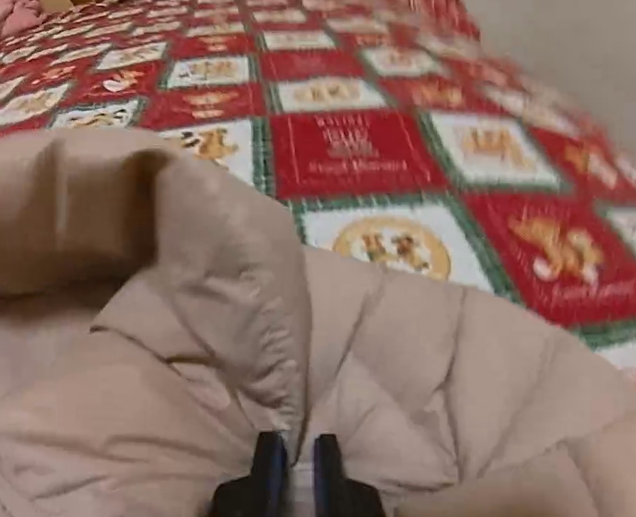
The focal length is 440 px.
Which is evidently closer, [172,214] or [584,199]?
[172,214]

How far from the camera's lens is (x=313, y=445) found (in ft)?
0.343

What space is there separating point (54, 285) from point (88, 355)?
39 millimetres

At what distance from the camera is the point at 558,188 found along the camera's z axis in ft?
0.777

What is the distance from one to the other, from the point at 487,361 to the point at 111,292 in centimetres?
12.5

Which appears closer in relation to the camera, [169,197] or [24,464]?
[24,464]

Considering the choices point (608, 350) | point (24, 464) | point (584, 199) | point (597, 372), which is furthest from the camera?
point (584, 199)

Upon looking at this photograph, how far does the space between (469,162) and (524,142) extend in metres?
0.074

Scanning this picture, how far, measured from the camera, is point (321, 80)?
342 mm

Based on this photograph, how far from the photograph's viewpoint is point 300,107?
29.4 centimetres

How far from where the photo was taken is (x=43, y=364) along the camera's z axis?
12.3 cm

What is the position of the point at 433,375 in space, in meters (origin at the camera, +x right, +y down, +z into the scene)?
(0.033, 0.032, 0.116)

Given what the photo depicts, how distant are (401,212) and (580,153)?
0.648 ft

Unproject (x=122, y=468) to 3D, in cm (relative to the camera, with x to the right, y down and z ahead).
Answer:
(-5.0, 5.2, 9.3)

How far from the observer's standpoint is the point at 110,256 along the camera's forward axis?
134 millimetres

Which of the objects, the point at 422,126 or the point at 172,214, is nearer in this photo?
the point at 172,214

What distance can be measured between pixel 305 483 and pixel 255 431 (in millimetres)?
21

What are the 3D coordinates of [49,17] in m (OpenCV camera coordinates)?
(-0.735, -0.736, 0.939)

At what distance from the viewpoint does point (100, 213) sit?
127 millimetres

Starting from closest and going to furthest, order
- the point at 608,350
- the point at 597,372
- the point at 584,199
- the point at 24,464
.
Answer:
the point at 24,464 < the point at 597,372 < the point at 608,350 < the point at 584,199

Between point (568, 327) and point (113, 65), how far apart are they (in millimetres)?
478

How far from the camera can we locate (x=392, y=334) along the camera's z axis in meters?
0.126

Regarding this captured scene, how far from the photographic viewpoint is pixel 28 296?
0.141 m
